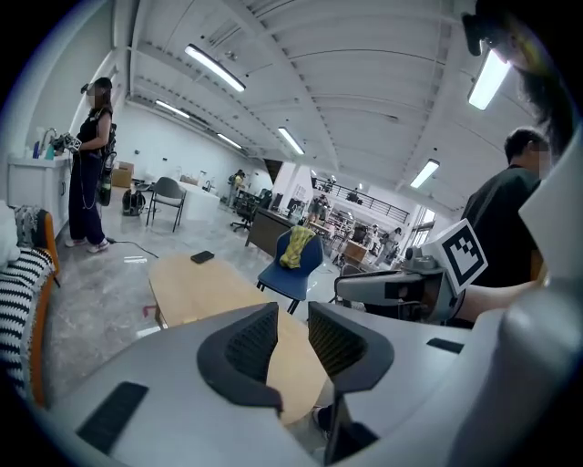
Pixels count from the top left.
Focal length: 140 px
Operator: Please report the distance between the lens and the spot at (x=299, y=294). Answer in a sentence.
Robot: That's 94.6 cm.
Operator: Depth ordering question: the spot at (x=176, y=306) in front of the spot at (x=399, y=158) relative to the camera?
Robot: yes
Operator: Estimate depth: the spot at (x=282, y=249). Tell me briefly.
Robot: About 122.8 cm.
